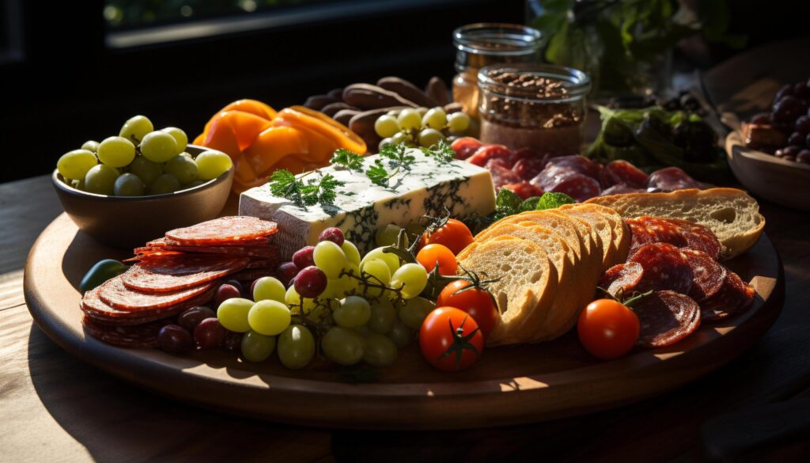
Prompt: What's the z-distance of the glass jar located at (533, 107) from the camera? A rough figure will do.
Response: Estimated at 1000 millimeters.

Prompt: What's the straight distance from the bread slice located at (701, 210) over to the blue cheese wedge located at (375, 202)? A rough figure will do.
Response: It's about 216 millimeters.

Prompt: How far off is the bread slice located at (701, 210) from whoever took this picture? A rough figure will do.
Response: About 864 millimeters from the camera.

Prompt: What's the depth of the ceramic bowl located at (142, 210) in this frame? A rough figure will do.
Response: Roughly 821 millimeters from the viewpoint.

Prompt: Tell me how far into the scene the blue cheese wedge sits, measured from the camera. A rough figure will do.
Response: 823 millimeters or so.

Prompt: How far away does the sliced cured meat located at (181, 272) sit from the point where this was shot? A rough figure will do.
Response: It's 749 millimeters away.

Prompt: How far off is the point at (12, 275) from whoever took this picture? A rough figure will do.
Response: It's about 836 millimeters away.

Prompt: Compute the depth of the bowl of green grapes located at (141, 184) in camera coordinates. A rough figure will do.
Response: That's 833 millimeters.

